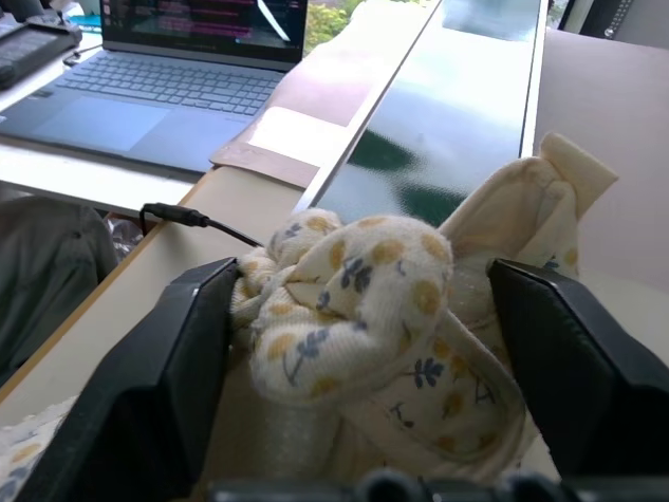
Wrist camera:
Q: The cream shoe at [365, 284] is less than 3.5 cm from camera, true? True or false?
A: False.
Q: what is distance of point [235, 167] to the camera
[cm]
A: 29.5
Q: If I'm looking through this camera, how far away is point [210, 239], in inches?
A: 9.8
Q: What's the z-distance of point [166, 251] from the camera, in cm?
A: 24.2
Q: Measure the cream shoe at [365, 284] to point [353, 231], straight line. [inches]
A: 0.5
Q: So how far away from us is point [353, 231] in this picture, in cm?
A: 8.3
